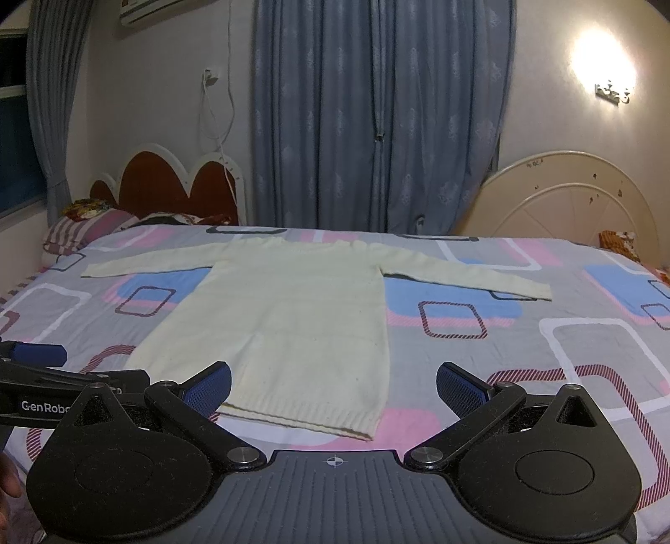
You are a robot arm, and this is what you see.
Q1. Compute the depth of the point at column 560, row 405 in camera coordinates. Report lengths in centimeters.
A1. approximately 6.4 cm

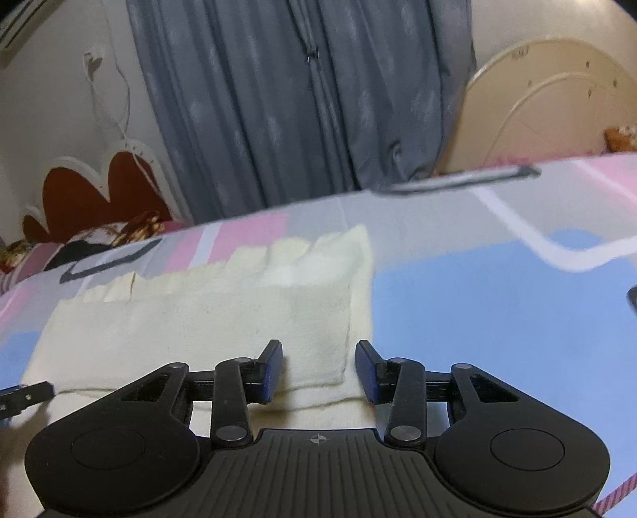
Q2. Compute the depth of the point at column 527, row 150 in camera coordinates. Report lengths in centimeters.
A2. approximately 101.3 cm

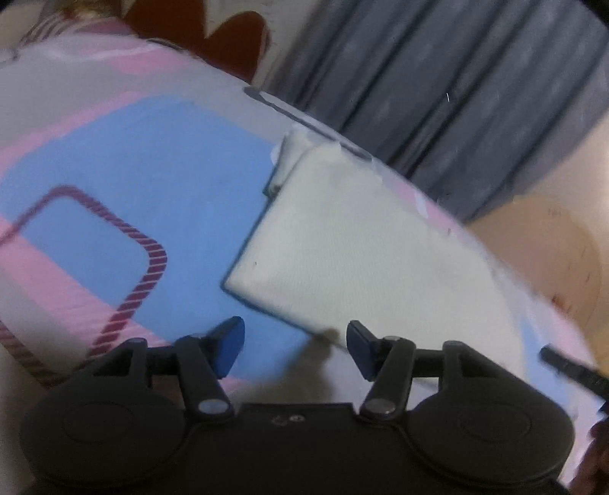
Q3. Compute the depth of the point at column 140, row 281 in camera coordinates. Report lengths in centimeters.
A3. approximately 13.5 cm

